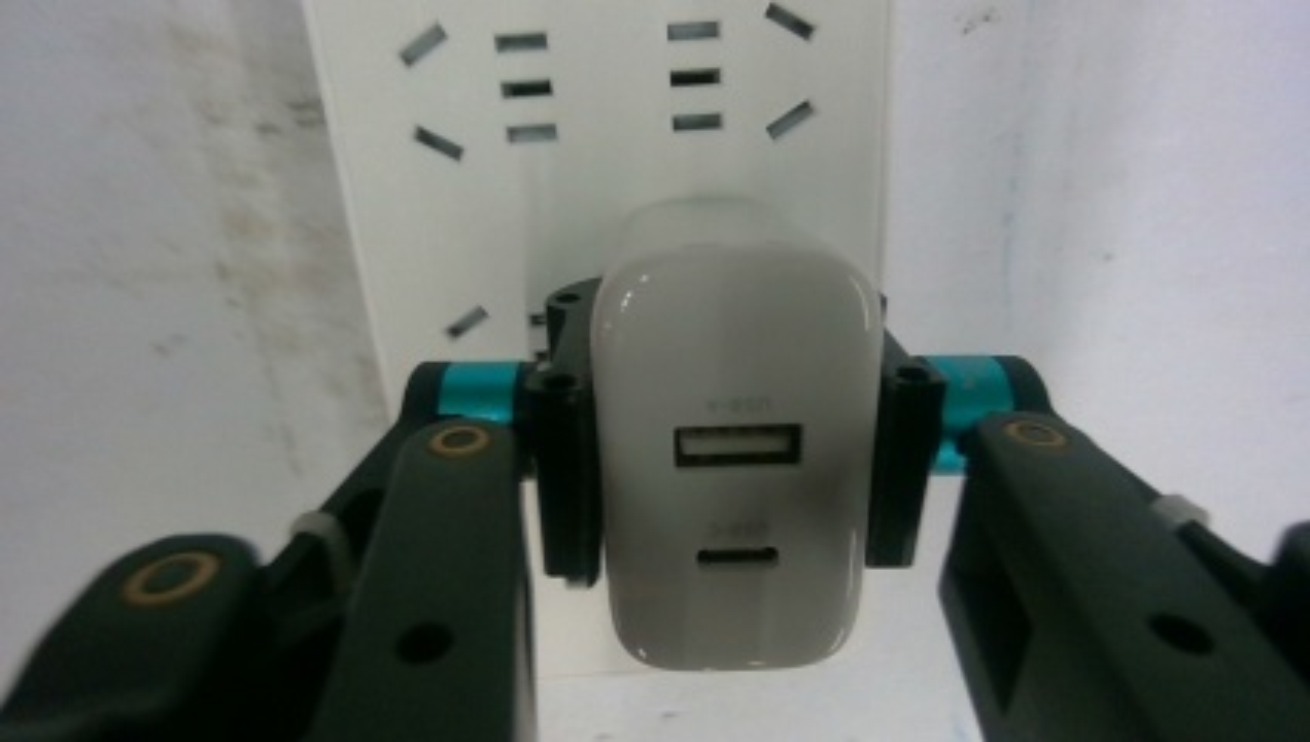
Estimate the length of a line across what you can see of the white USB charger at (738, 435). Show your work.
Real size ≈ 3.3 cm
Edge pixels: (600, 435), (872, 435)
Apparent size = 872 - 600 = 272 px
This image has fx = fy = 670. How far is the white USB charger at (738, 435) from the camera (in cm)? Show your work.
Distance from the camera = focal length * real size / apparent size = 670 * 3.3 / 272 = 8.1 cm
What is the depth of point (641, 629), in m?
0.092
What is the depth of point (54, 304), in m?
0.136
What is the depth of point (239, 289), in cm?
13.7
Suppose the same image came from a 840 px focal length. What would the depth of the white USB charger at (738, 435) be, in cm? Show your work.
Distance from the camera = focal length * real size / apparent size = 840 * 3.3 / 272 = 10.2 cm
